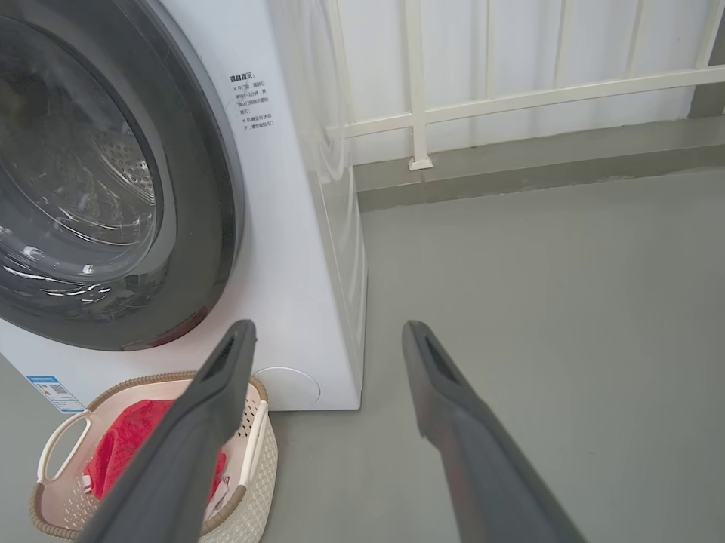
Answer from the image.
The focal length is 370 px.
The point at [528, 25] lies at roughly 117.3 centimeters from the camera.
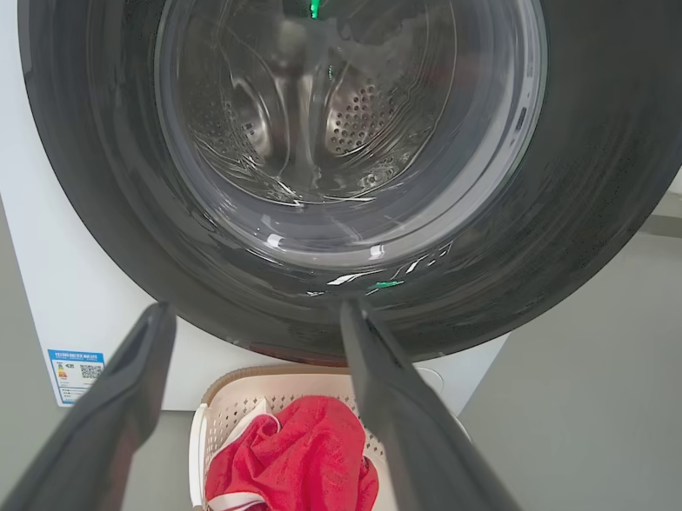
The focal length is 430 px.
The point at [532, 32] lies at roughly 37.4 centimeters from the camera.
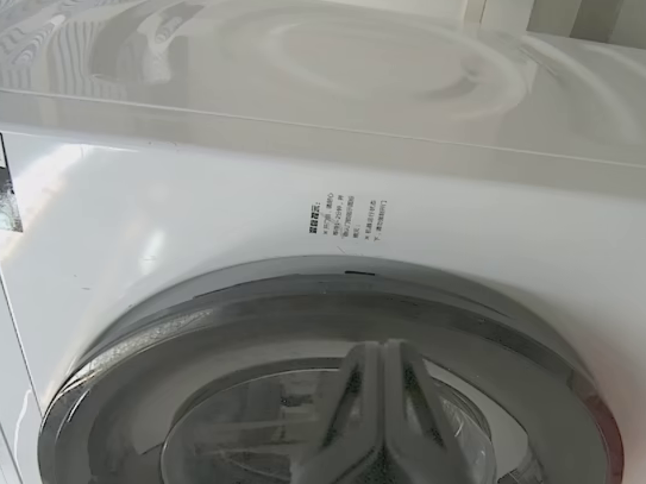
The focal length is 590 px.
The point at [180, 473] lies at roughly 52.7 centimeters from the camera.
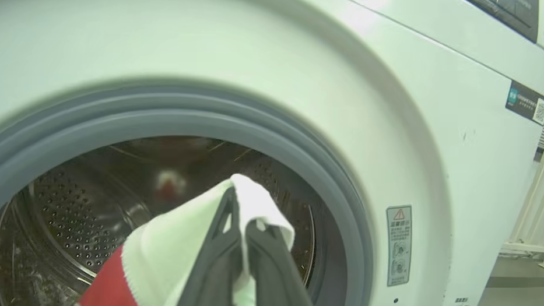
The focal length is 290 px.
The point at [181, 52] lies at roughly 16.0 centimeters from the camera.
